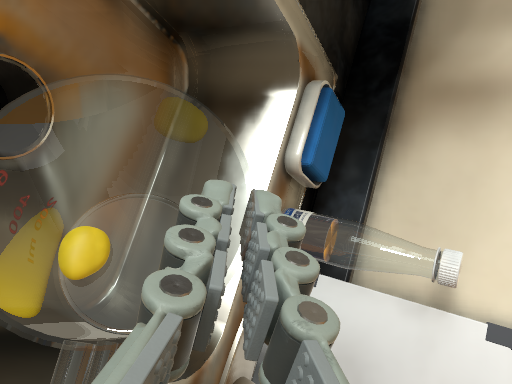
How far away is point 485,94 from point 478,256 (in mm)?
207

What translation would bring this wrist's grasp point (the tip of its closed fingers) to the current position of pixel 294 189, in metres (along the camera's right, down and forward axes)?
(0.055, -0.017, 0.320)

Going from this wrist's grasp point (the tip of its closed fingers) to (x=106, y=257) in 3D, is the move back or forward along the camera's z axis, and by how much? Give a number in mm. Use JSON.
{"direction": "forward", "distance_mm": 85}

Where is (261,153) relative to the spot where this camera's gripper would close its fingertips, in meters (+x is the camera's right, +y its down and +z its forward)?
(0.014, -0.058, 0.286)

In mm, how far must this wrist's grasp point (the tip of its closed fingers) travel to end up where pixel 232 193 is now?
14

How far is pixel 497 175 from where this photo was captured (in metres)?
0.45

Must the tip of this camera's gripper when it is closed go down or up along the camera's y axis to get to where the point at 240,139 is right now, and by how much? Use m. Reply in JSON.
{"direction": "up", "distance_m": 0.077}

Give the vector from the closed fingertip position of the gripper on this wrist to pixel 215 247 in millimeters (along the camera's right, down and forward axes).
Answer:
(-5, 3, -31)

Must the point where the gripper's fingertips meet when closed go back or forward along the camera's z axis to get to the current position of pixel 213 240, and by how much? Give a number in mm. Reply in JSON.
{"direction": "back", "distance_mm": 36}

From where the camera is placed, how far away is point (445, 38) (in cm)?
53.2

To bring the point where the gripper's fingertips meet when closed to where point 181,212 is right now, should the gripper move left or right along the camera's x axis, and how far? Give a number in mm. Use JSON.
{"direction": "left", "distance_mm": 18}

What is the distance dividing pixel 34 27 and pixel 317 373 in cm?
39.8

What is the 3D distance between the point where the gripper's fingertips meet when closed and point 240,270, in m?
0.26

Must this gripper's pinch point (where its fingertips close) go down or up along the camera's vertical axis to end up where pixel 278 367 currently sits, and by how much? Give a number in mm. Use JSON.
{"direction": "down", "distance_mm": 28}

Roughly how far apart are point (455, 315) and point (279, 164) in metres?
0.25

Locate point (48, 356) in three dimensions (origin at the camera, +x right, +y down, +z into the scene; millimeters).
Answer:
(-162, 129, 299)

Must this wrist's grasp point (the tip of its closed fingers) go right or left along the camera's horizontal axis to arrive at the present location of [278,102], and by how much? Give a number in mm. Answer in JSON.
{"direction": "right", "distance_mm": 34}

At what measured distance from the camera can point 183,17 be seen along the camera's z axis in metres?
0.44

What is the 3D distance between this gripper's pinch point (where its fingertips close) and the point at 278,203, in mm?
20

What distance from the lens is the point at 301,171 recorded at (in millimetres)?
428
